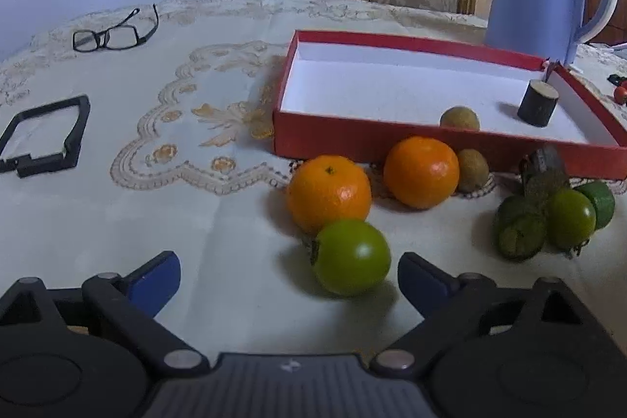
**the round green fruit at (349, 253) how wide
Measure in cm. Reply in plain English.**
The span of the round green fruit at (349, 253) from edge to edge is 3.3 centimetres.

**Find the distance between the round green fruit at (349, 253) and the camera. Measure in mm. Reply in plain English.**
The round green fruit at (349, 253) appears at a camera distance of 143 millimetres.

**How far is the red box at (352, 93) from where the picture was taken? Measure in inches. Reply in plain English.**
The red box at (352, 93) has a depth from the camera of 12.3 inches.

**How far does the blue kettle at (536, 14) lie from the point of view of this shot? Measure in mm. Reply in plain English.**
Along the camera's viewing axis, the blue kettle at (536, 14) is 377 millimetres out.

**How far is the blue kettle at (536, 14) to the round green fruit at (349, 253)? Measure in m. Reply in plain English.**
The distance separating the blue kettle at (536, 14) and the round green fruit at (349, 253) is roughly 0.460 metres.

